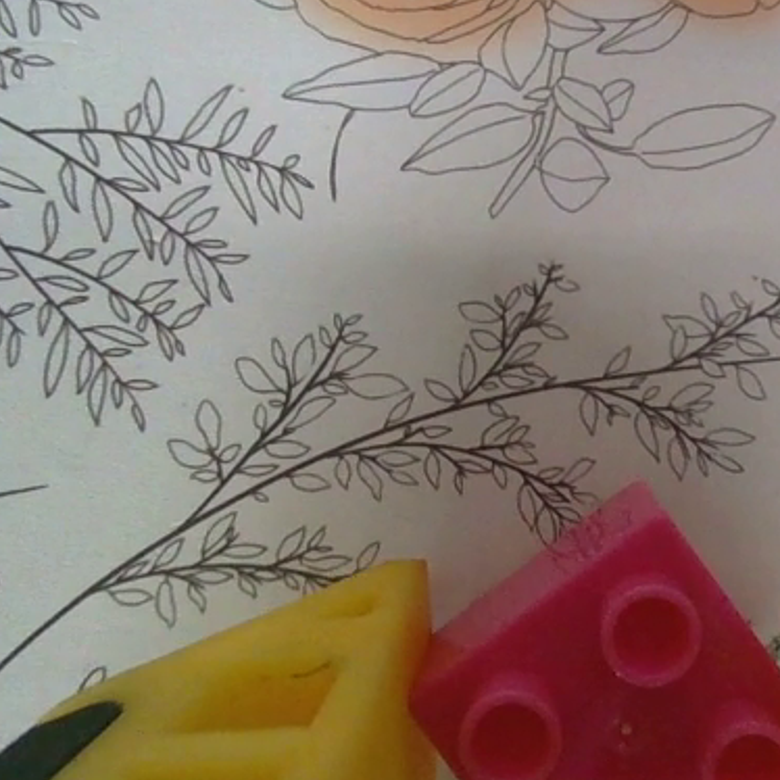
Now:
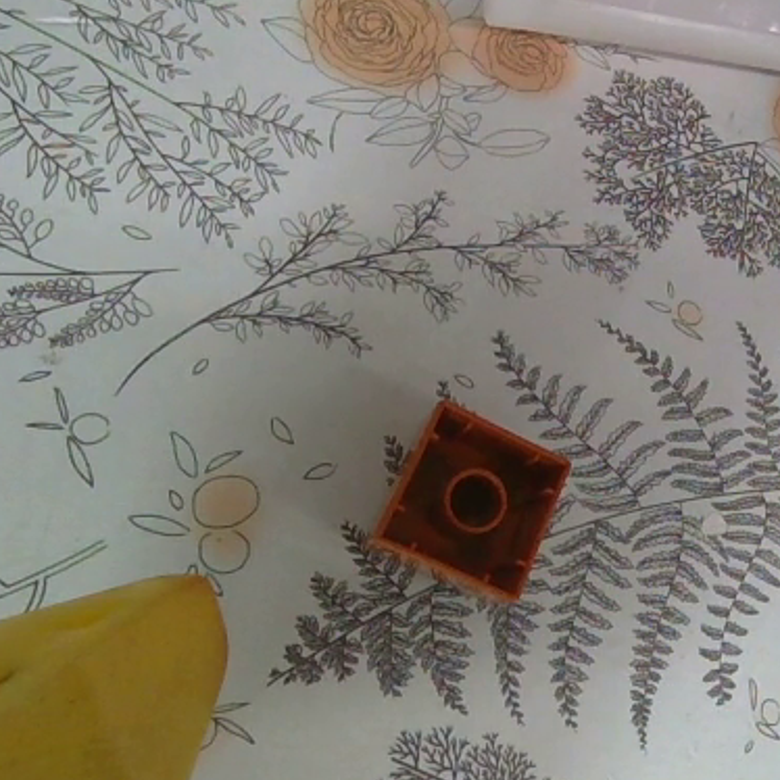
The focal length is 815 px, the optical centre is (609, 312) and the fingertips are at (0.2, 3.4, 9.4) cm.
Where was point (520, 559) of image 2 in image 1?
out of view
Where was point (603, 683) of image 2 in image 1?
out of view
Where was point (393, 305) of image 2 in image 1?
[457, 520]
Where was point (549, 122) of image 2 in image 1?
[774, 81]
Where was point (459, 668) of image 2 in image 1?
out of view
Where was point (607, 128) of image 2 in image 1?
out of view
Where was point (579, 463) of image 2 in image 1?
out of view
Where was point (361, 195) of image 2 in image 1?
[394, 288]
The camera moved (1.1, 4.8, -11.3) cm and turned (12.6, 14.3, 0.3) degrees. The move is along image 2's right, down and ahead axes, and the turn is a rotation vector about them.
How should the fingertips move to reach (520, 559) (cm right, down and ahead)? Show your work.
In image 1: out of view, so can't triangulate
Depth: about 16.7 cm
Right of the camera = (x - centre x) * depth / focal length = (520 - 609) * 16.7 / 815 = -1.8 cm
Down from the camera = (y - centre y) * depth / focal length = (559 - 312) * 16.7 / 815 = 5.1 cm
From the fingertips = (right, down, depth) - fingertips = (-1.8, 5.1, 16.7) - (0.2, 3.4, 9.4) = (-2.0, 1.7, 7.3) cm
Between the fingers? no
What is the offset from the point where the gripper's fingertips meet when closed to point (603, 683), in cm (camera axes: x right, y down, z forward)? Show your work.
In image 1: out of view, so can't triangulate
Depth: about 18.7 cm
Right of the camera = (x - centre x) * depth / focal length = (603 - 609) * 18.7 / 815 = -0.1 cm
Down from the camera = (y - centre y) * depth / focal length = (683 - 312) * 18.7 / 815 = 8.5 cm
From the fingertips = (right, down, depth) - fingertips = (-0.1, 8.5, 18.7) - (0.2, 3.4, 9.4) = (-0.3, 5.1, 9.3) cm
Between the fingers? no
